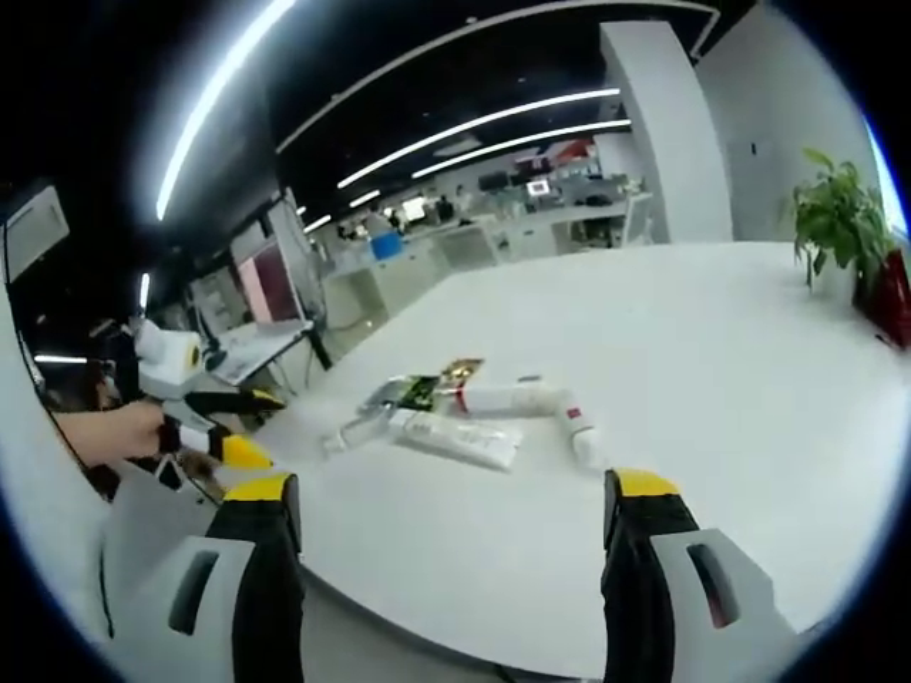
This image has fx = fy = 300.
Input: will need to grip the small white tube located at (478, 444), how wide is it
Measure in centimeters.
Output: About 4.5 cm.
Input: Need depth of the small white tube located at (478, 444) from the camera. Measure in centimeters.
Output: About 34.8 cm.
